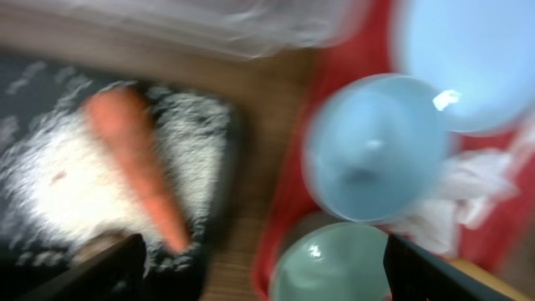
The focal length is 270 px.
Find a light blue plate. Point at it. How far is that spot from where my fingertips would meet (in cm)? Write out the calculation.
Where the fingertips would meet: pixel (265, 247), depth ~ 9.5 cm
Light blue plate: pixel (376, 147), depth ~ 25.4 cm
Ahead = object depth - fingertip depth = 25.4 - 9.5 = 15.9 cm
Right of the fingertips ~ 10.3 cm
Down from the fingertips ~ -3.7 cm
Distance = sqrt(ahead**2 + right**2 + down**2) = sqrt(15.9**2 + 10.3**2 + (-3.7)**2) = 19.3 cm
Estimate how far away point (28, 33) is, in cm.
18.1
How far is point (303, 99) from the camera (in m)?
0.230
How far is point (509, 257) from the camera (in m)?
0.343
